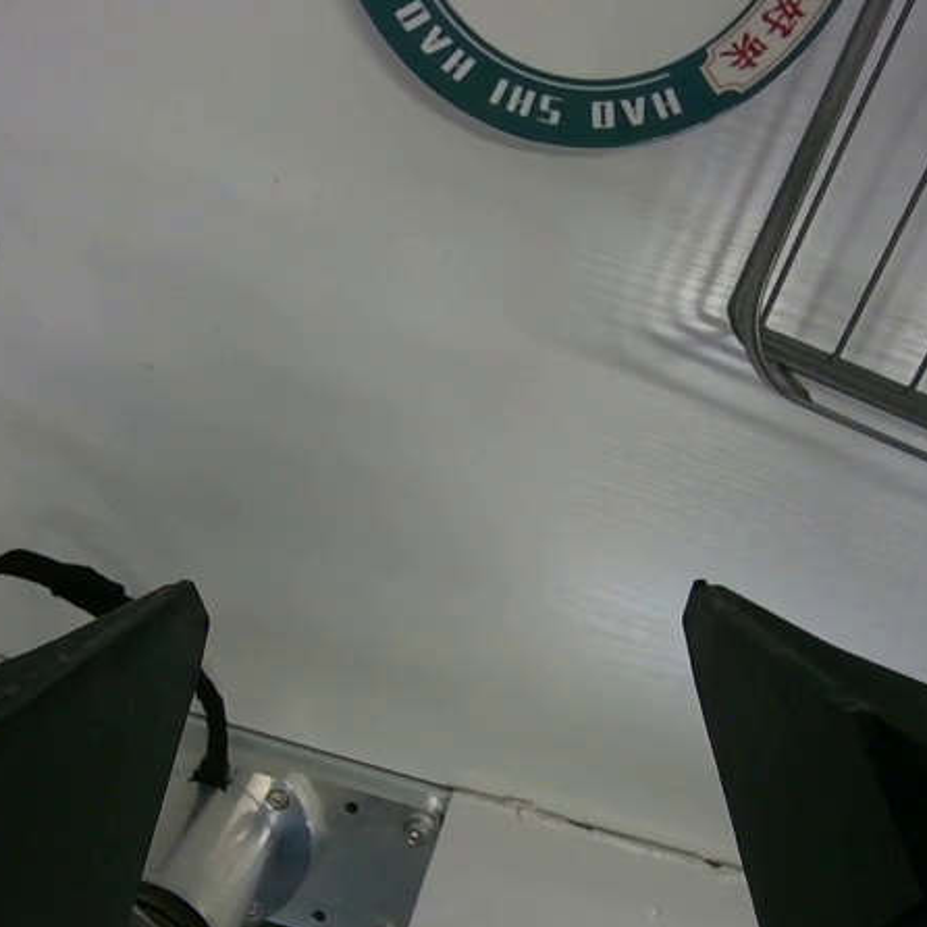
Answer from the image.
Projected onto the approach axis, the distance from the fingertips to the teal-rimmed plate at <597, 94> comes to 0.20 m.
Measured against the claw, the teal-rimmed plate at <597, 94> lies right.
